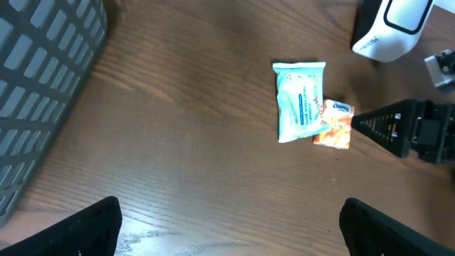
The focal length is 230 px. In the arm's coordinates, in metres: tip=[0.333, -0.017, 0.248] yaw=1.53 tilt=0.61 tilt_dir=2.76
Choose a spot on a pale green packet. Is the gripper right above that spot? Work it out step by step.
Pale green packet: pixel (299, 75)
Spot straight below the gripper: (188, 170)
Gap right in the picture: about 0.168 m
Gap up in the picture: about 0.151 m
Picture right, in the arm's axes = (cos(yaw), sin(yaw)) = (cos(1.53), sin(1.53)) = (0.041, 0.999)
Picture up, in the arm's axes = (-sin(yaw), cos(yaw)) = (-0.999, 0.041)
Move = gap right * picture right + gap up * picture up = 0.168 * (0.041, 0.999) + 0.151 * (-0.999, 0.041) = (-0.144, 0.174) m
New position = tip + move = (0.333, -0.017) + (-0.144, 0.174) = (0.189, 0.157) m
Distance to move = sqrt((-0.144)^2 + 0.174^2) = 0.226 m
Lined up (within 0.02 m)? 0.226 >= 0.02, so no
